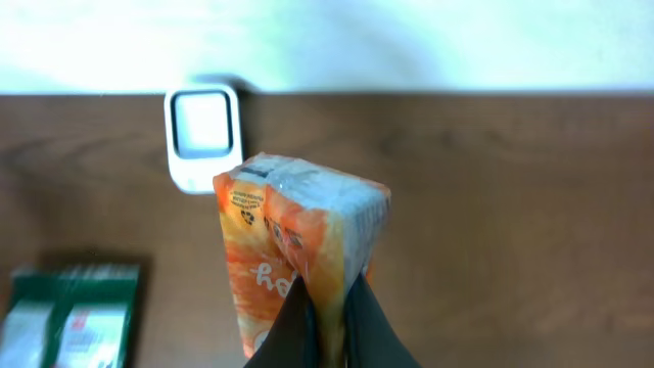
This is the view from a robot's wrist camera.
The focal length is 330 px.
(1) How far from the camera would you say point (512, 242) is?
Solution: 45 centimeters
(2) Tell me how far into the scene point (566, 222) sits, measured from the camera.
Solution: 47 centimeters
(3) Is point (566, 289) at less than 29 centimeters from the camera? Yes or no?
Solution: no
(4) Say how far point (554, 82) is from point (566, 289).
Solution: 31 centimeters
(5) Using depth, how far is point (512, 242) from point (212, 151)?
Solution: 42 centimeters
